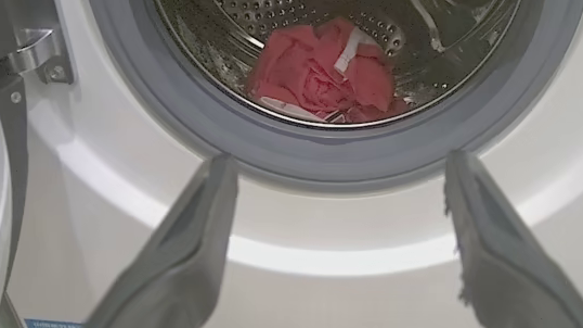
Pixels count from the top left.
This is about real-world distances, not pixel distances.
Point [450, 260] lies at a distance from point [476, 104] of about fourteen centimetres.
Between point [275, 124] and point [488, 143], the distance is nineteen centimetres.
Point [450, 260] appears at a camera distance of forty-six centimetres.
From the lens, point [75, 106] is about forty-two centimetres away.
